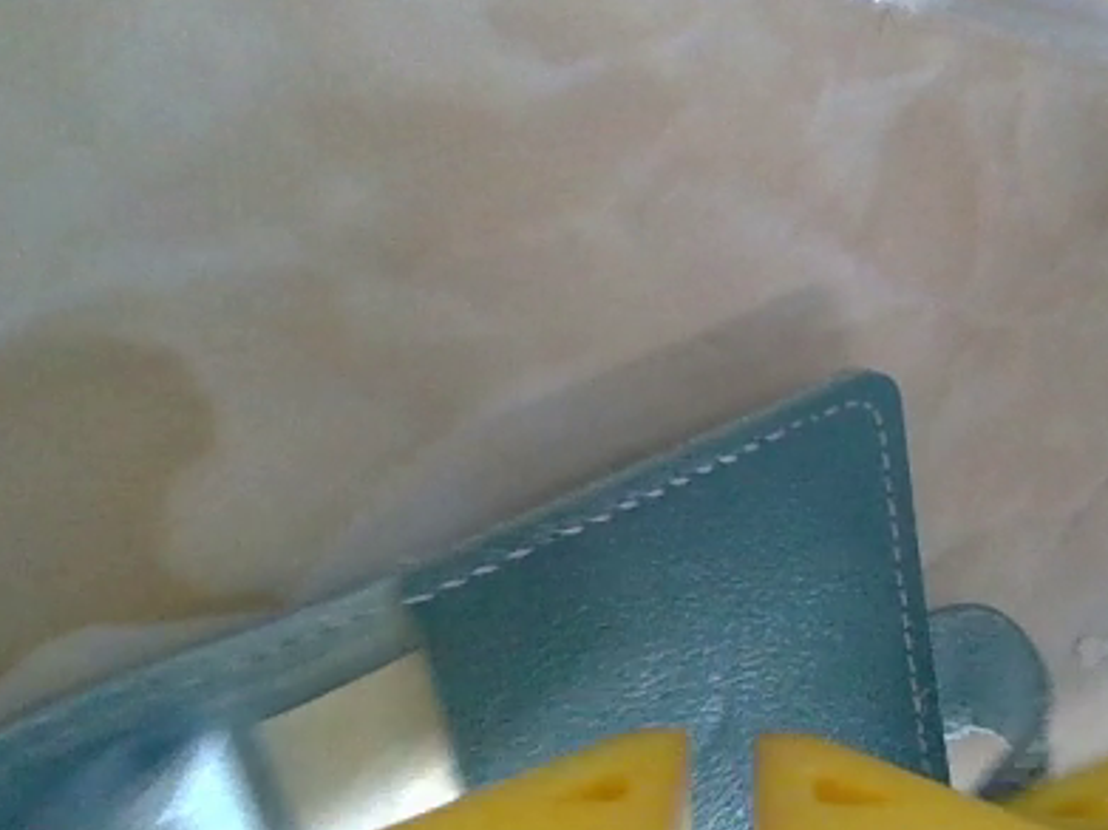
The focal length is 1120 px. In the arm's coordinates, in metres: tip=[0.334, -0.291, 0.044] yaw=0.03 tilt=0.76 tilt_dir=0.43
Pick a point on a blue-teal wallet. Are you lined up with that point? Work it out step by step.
Blue-teal wallet: at (726, 596)
Spot straight below the gripper: (586, 704)
Error right in the image ≈ 0.017 m
Error up in the image ≈ 0.007 m
Image right, in the arm's axes = (cos(yaw), sin(yaw)) = (cos(0.03), sin(0.03)) = (1.000, 0.030)
Image up, in the arm's axes = (-sin(yaw), cos(yaw)) = (-0.030, 1.000)
Move = error right × image right + error up × image up = 0.017 × (1.000, 0.030) + 0.007 × (-0.030, 1.000) = (0.017, 0.008) m
Goal = tip + move = (0.334, -0.291) + (0.017, 0.008) = (0.351, -0.283) m
Distance to move = √(0.017² + 0.008²) = 0.019 m
Lined up (within 0.02 m)? 0.019 < 0.02, so yes
